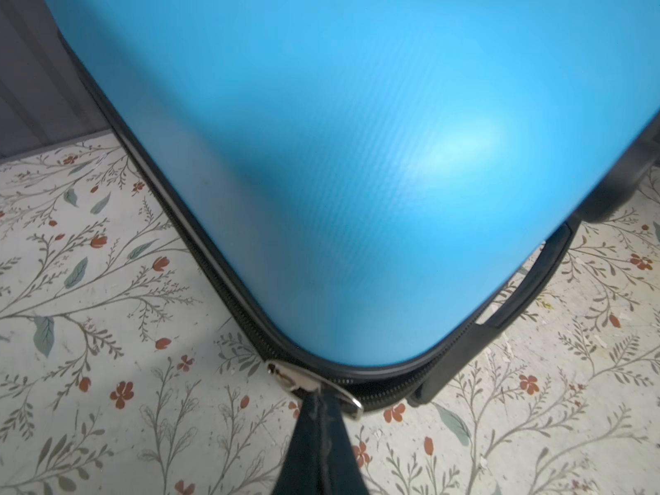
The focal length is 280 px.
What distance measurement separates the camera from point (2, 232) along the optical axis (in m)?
0.270

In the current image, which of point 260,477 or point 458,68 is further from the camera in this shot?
point 260,477

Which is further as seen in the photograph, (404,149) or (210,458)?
(210,458)

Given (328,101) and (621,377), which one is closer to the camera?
(328,101)

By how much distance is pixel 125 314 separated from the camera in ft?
0.752

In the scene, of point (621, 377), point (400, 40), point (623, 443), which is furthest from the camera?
point (621, 377)

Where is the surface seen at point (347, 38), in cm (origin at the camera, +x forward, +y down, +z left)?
(5.0, -3.5, -0.3)

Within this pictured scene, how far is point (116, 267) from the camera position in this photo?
0.253 m

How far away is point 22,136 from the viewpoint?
0.353 metres

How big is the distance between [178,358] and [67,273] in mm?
143

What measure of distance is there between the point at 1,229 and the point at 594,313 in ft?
1.866

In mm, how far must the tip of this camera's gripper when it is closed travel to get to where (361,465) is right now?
122

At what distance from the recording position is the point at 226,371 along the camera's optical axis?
20.9 centimetres

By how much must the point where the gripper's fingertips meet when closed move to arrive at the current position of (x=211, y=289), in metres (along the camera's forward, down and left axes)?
(0.151, -0.015, 0.101)

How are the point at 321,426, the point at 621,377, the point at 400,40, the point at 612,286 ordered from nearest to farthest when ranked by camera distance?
the point at 400,40 < the point at 321,426 < the point at 621,377 < the point at 612,286

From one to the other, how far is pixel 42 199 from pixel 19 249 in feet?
0.215

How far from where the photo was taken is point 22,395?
193 mm

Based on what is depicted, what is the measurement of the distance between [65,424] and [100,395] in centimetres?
2.4

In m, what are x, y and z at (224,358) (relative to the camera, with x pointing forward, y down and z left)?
(0.214, 0.081, 0.083)

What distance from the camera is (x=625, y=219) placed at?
1.005 ft

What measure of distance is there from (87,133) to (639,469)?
65.7 centimetres

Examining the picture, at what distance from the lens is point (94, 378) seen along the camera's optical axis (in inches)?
7.94

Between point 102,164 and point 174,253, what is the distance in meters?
0.175

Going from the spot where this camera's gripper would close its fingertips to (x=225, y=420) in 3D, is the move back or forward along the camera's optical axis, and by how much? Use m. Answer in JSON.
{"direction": "forward", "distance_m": 0.098}

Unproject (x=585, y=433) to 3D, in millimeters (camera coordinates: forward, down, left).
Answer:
(198, 119, -175)

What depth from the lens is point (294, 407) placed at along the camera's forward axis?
0.198m

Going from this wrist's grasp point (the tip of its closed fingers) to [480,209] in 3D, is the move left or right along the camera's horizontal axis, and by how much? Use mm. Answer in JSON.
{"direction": "right", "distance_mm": 33}
